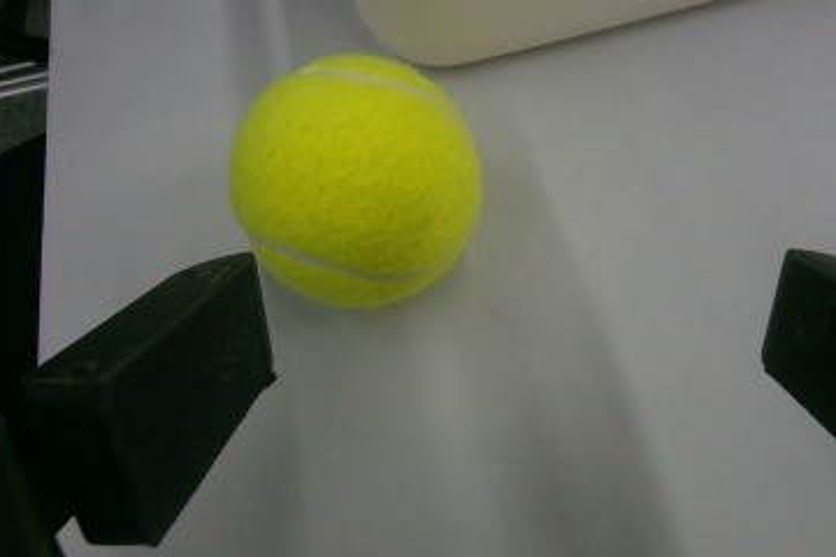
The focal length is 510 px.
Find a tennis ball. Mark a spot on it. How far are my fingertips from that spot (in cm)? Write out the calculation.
Where the fingertips would meet: pixel (519, 307), depth ≈ 11.2 cm
Tennis ball: pixel (356, 165), depth ≈ 11.2 cm
Ahead = object depth - fingertip depth = 11.2 - 11.2 = 0.0 cm
Right of the fingertips ≈ -3.6 cm
Down from the fingertips ≈ -3.1 cm
Straight-line distance = √(ahead² + right² + down²) = √(0.0² + (-3.6)² + (-3.1)²) = 4.8 cm
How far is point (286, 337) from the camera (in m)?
0.16
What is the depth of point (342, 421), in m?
0.15
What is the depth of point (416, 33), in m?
0.17
